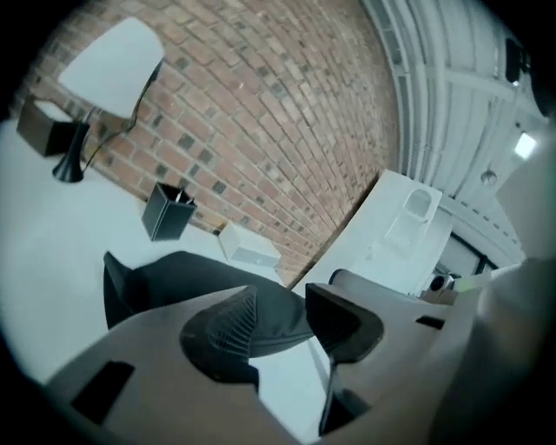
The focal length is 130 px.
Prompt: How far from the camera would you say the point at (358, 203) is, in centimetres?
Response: 111.7

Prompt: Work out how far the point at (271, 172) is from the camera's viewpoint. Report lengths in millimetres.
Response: 530

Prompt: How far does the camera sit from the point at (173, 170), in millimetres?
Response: 339

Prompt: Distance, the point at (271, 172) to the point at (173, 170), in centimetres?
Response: 36.4

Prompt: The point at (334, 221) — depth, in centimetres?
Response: 101.4

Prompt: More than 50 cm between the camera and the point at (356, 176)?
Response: yes

